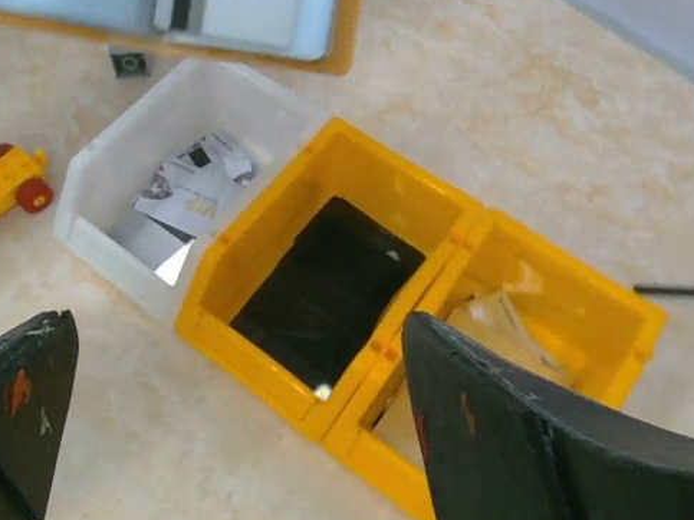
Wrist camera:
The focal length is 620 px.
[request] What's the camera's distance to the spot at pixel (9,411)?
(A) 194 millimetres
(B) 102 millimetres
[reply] (B) 102 millimetres
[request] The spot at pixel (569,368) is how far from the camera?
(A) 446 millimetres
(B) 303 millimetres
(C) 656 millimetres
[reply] (A) 446 millimetres
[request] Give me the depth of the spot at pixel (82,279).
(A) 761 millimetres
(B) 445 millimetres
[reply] (B) 445 millimetres
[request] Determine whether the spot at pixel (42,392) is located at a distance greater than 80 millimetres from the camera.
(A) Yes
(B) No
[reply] (A) Yes
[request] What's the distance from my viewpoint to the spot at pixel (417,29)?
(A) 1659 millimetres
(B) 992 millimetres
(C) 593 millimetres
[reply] (C) 593 millimetres
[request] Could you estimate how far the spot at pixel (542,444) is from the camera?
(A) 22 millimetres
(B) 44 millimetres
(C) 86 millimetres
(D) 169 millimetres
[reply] (C) 86 millimetres
